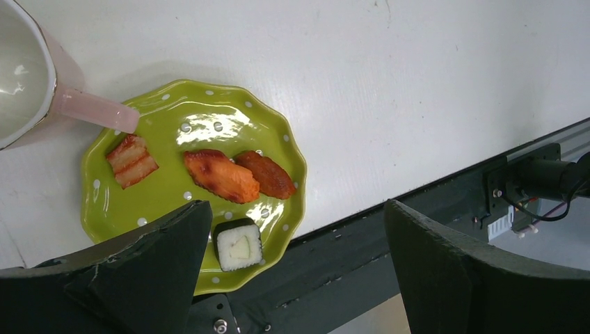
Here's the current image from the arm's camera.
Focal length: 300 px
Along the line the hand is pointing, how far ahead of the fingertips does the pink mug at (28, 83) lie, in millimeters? 105 mm.
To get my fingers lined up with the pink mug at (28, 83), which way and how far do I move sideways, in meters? 0.197 m to the left.
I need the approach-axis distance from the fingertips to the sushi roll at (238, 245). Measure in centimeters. 4.3 cm.
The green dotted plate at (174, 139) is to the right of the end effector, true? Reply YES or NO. NO.
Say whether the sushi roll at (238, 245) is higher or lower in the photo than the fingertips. Lower.
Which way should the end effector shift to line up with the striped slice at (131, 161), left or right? Left.
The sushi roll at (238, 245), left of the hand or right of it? Left.
